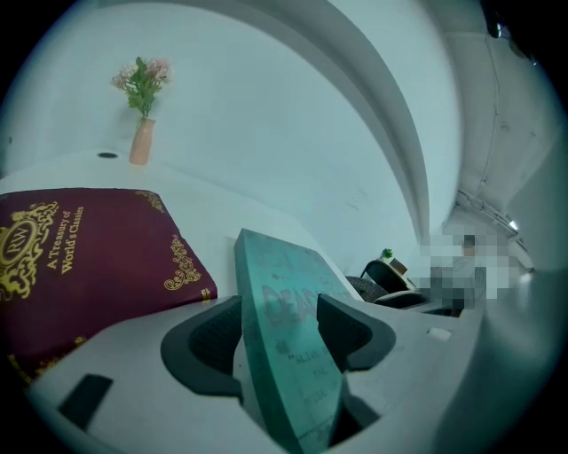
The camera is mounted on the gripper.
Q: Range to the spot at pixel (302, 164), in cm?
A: It's roughly 51.4cm from the lens.
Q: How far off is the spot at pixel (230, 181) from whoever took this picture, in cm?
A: The depth is 45.8cm.
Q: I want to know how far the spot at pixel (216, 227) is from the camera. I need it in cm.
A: The depth is 24.7cm.
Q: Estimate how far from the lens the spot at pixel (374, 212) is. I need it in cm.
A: Approximately 84.1cm.
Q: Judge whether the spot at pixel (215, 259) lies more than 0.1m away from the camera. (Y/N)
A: Y
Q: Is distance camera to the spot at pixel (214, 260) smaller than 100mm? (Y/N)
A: N
